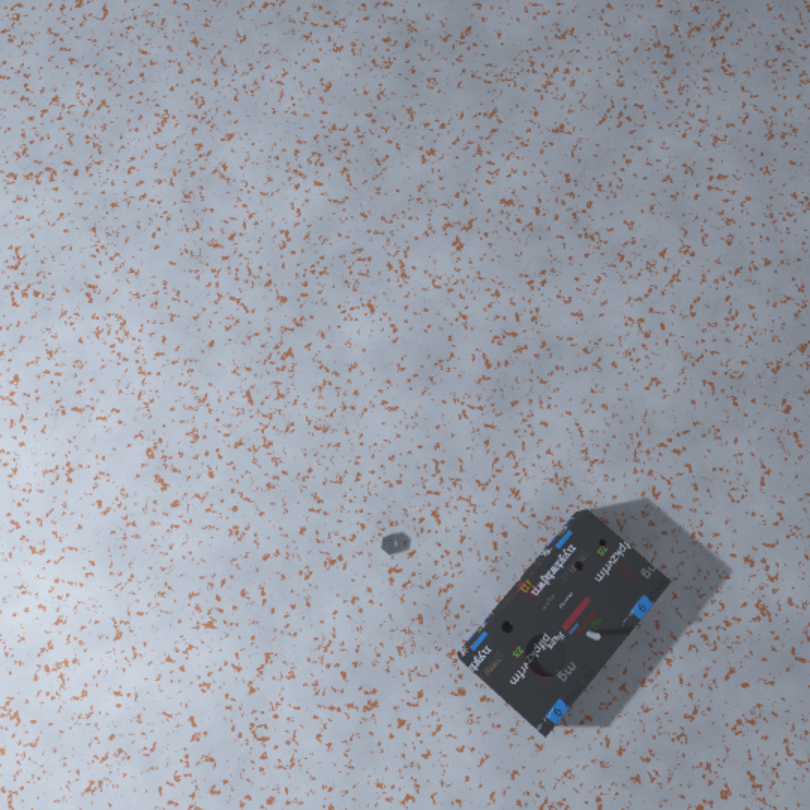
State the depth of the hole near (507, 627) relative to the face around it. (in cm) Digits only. 1.5
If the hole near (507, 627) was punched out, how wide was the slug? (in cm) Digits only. 0.7
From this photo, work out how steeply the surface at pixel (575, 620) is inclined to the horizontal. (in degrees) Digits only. 0
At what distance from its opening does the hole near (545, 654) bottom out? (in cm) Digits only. 0.7
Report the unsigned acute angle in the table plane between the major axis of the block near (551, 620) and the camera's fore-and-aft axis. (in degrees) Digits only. 42
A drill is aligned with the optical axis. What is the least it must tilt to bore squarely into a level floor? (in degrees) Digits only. 11
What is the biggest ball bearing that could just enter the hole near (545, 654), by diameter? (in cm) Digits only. 2.7
